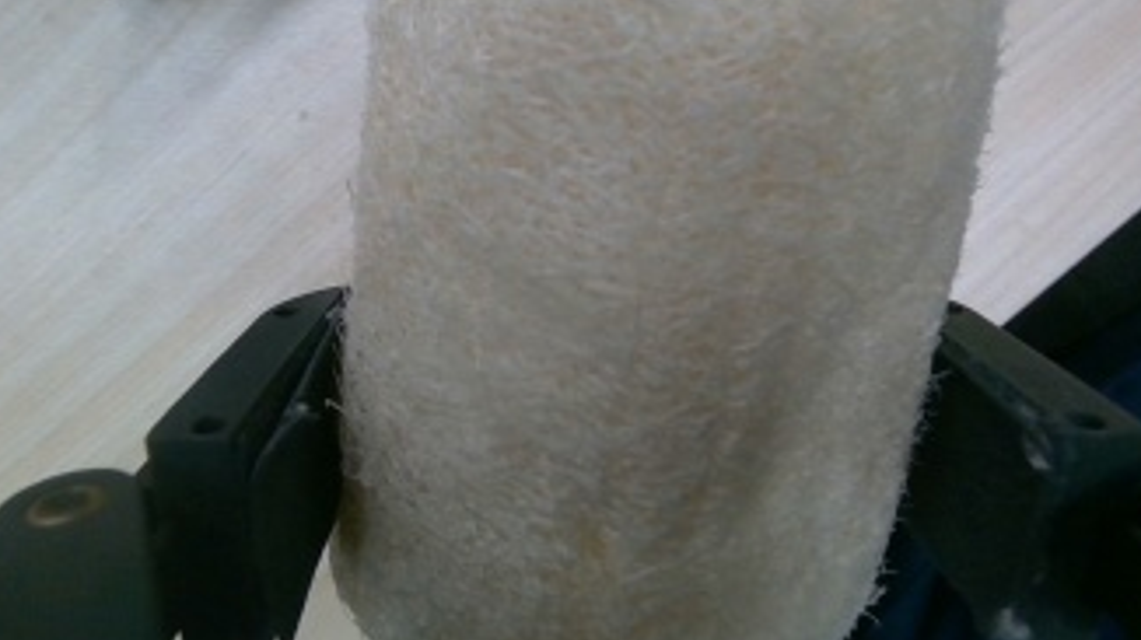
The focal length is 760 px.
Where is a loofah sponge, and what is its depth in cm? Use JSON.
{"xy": [687, 43], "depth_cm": 5.4}
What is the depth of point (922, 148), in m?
0.062
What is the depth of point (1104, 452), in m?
0.065
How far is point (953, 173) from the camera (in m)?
0.065
